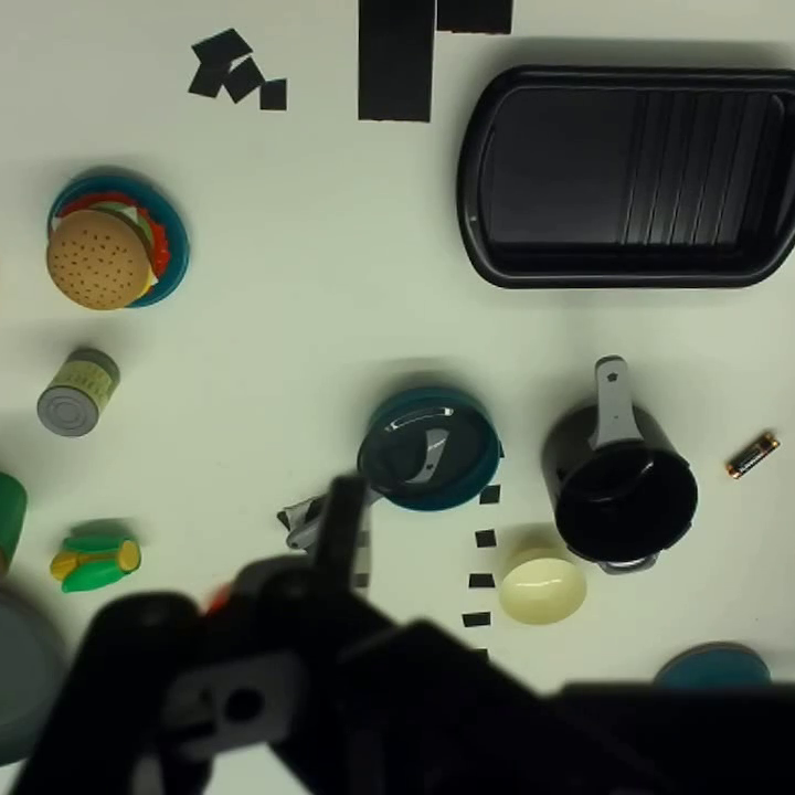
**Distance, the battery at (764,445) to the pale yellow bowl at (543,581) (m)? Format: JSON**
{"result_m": 0.231}

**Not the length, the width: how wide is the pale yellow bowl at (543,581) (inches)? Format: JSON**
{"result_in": 3.1}

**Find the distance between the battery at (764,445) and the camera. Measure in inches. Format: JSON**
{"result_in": 27.7}

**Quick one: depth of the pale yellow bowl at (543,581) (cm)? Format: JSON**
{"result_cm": 75.4}

